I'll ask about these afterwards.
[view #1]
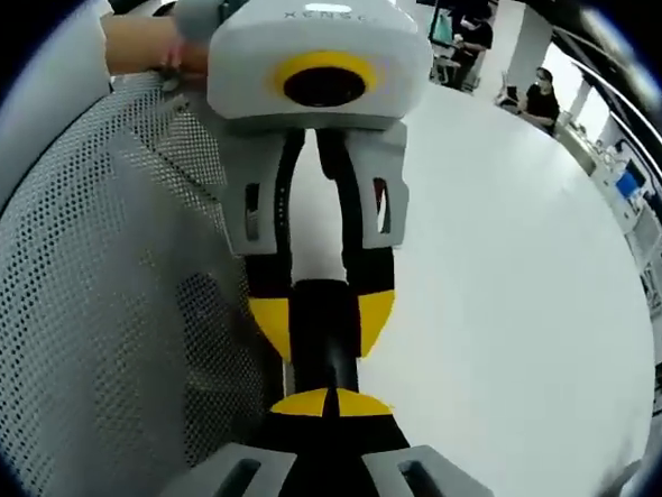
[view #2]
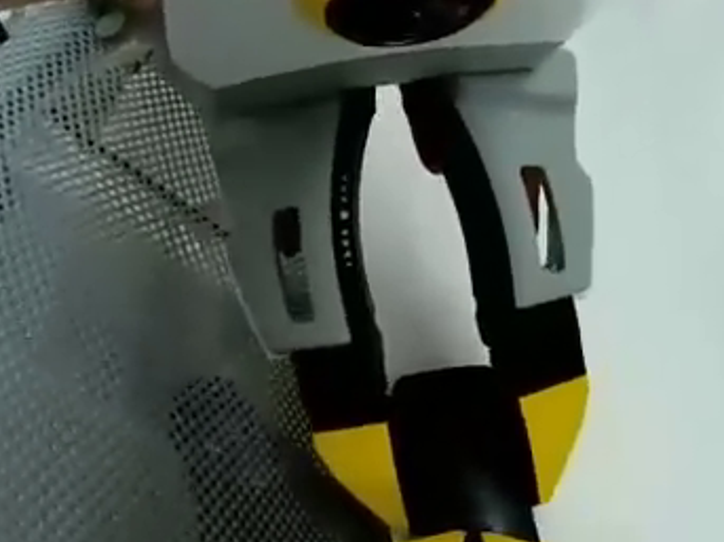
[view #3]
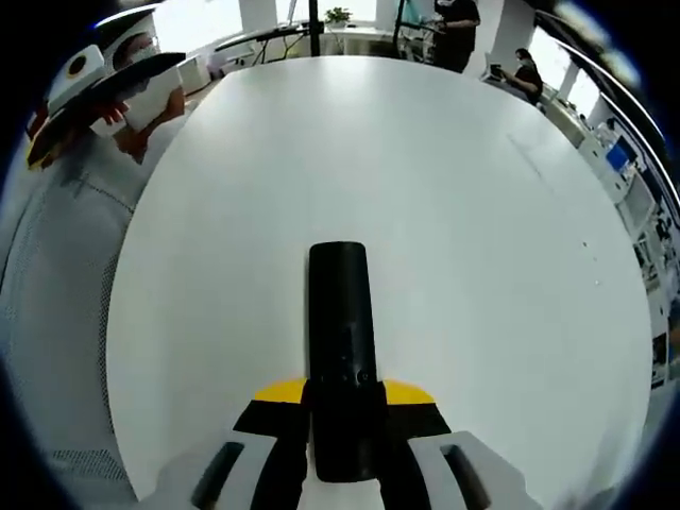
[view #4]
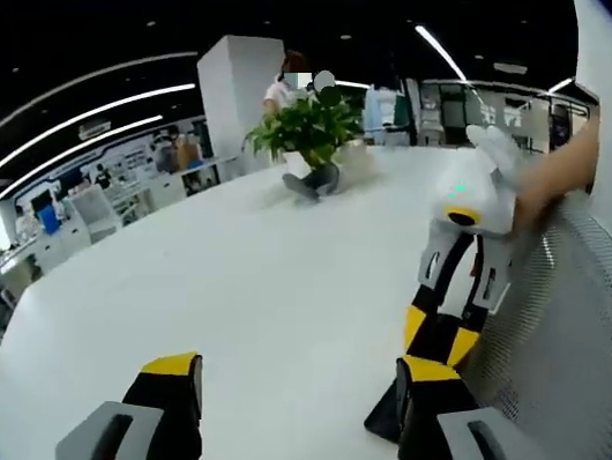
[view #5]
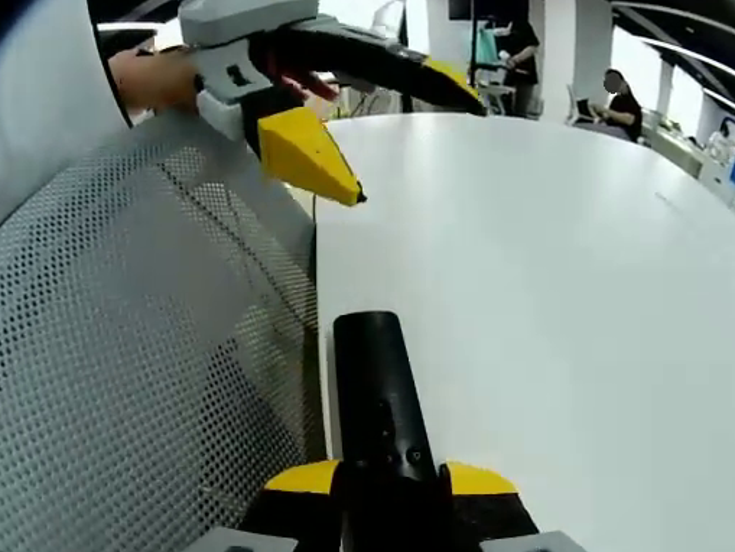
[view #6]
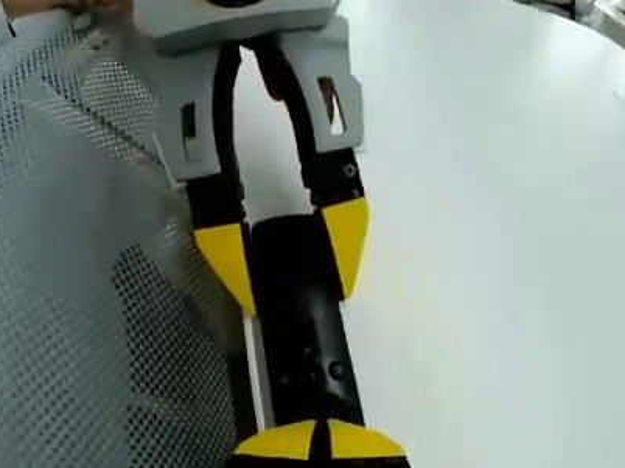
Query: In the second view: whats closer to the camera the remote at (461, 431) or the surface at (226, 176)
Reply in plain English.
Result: The surface at (226, 176).
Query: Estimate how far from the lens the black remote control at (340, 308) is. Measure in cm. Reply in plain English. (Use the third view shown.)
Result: 12.3 cm from the camera.
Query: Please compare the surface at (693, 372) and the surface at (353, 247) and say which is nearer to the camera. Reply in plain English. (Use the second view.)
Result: Should be the surface at (353, 247).
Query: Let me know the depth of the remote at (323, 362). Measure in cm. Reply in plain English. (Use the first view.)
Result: The camera is 11.6 cm from the remote at (323, 362).
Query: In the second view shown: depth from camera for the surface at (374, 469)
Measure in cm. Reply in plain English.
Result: Looks like 10.9 cm.
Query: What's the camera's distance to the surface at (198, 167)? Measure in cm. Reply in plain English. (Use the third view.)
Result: Estimated at 20.5 cm.
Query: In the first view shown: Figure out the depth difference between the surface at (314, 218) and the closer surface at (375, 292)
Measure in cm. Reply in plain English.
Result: Looks like 8.8 cm.
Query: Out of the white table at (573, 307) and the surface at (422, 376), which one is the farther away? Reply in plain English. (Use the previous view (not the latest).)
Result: Farther: the white table at (573, 307)
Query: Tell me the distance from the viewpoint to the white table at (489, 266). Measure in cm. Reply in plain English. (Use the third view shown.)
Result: I'd say 15.9 cm.
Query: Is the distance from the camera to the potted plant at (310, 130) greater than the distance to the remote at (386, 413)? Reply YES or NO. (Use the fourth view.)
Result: YES
